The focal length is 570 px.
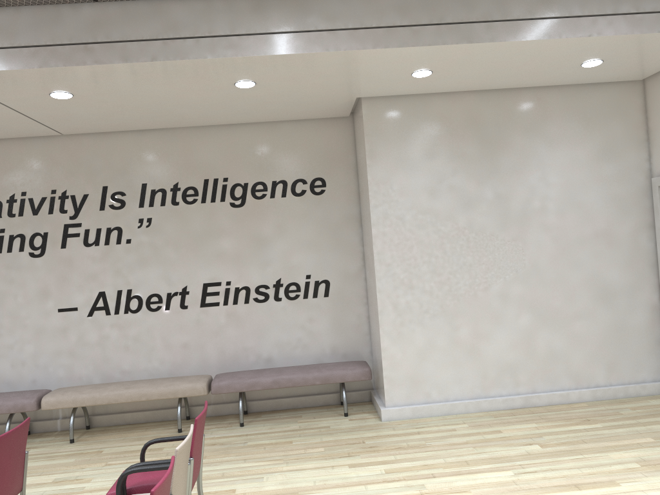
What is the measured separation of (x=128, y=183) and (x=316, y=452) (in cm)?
386

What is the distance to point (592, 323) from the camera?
636 centimetres

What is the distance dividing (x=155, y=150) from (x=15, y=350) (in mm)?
2903

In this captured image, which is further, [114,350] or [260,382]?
[114,350]

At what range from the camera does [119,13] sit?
4561 mm

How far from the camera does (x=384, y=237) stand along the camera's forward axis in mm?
6225

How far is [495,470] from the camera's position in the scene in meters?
4.63

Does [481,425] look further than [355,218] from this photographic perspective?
No

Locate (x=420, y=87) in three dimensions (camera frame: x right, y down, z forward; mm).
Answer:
(946, -1671, 5969)

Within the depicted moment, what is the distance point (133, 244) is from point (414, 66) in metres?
3.92

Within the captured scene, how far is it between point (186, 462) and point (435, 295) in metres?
3.63

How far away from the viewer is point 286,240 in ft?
23.0

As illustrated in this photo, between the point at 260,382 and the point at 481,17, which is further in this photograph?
the point at 260,382

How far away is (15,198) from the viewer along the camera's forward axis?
6813mm

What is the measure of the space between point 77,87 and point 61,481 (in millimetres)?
3529

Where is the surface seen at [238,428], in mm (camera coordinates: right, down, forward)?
(-1012, 1994, 6299)

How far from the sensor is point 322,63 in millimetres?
4937

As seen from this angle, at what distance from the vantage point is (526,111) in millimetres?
6331

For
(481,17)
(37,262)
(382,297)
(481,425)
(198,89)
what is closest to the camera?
(481,17)

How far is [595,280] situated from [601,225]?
2.04 ft

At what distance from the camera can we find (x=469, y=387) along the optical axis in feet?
20.6

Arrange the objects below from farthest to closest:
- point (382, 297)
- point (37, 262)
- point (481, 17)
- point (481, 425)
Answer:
point (37, 262) → point (382, 297) → point (481, 425) → point (481, 17)

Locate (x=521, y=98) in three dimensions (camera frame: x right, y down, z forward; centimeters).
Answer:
(212, -165, 633)
